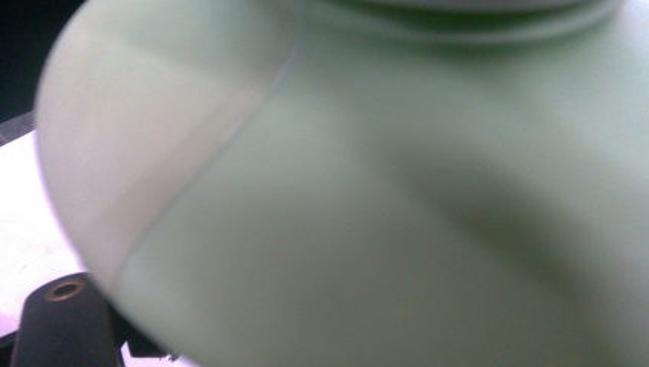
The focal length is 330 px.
What's the camera's distance to the surface at (20, 152)?
A: 1.38 meters
B: 0.69 meters
C: 0.18 meters
D: 0.35 meters
Answer: D
camera to the surface at (40, 219) distance pls
A: 0.47 meters
B: 0.20 meters
C: 0.72 meters
D: 0.31 meters
Answer: D
distance from the surface at (20, 152) to the surface at (40, 231)?
A: 0.40 meters
B: 0.11 meters
C: 0.17 meters
D: 0.26 meters
Answer: B
For this image, determine the depth of the surface at (28, 178).
A: 0.33 meters
B: 0.19 meters
C: 0.11 meters
D: 0.58 meters
Answer: A
